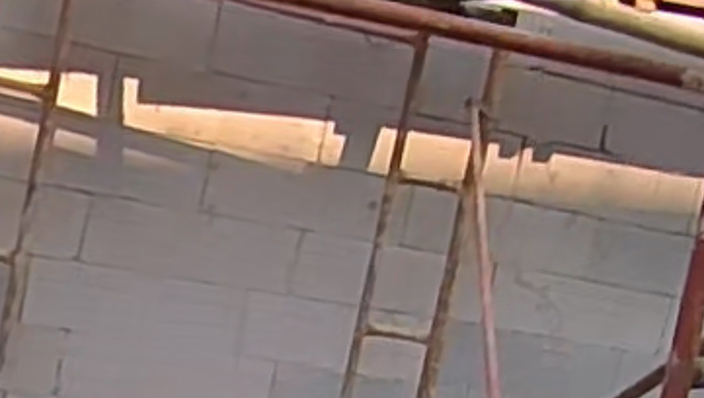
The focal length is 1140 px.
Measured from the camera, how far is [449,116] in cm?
289.2

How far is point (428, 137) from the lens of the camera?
115.02 inches

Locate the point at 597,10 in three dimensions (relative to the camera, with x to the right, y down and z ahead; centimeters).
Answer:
(63.1, -48.5, 286.8)

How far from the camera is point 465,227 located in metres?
2.782

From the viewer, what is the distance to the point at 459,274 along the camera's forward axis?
287.5cm

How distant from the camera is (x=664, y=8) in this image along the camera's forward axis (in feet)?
9.197

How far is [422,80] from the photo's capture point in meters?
2.885

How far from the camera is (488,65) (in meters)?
2.834

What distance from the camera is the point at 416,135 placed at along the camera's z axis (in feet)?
9.697

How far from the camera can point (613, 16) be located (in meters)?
2.876
